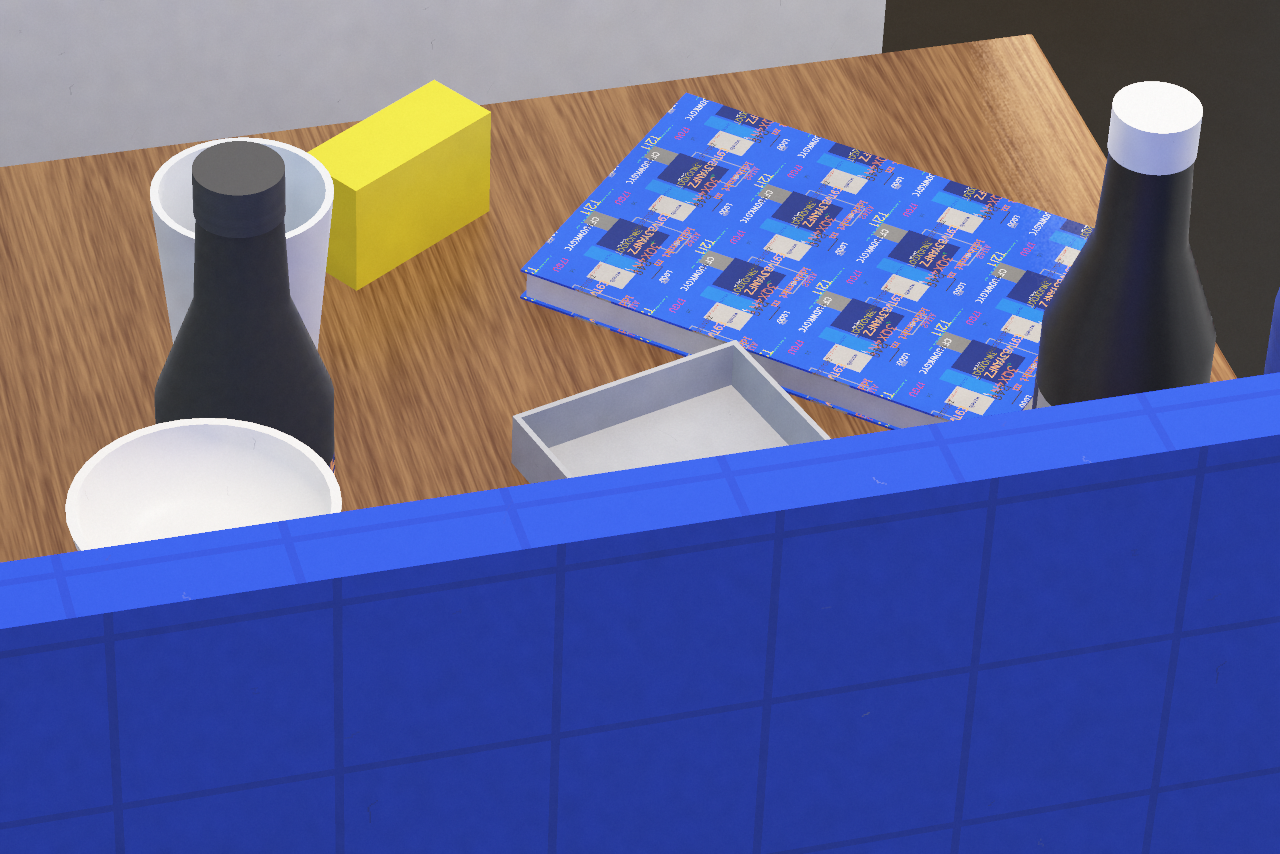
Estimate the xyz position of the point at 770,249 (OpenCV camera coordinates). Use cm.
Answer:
(5.2, -7.0, 180.6)

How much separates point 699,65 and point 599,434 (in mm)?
493

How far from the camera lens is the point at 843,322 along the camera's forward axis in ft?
5.811

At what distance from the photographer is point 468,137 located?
5.936 ft

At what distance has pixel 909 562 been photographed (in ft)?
3.167

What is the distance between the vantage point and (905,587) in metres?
0.970

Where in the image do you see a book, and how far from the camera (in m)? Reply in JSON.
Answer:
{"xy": [814, 267], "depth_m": 1.798}

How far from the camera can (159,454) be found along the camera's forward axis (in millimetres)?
1369

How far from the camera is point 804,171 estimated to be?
1.848 meters

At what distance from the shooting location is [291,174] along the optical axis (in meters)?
1.689

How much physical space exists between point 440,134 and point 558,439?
150 mm

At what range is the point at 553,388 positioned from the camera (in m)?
1.756

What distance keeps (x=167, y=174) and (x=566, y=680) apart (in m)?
0.745

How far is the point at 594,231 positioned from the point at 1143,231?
34.1cm

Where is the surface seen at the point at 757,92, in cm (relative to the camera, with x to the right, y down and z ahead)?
(4.9, -14.0, 191.5)

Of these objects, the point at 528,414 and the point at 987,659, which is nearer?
the point at 987,659

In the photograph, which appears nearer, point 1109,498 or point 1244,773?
point 1109,498

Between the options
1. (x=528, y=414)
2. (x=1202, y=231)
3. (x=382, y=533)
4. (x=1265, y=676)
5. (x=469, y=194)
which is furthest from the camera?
(x=1202, y=231)
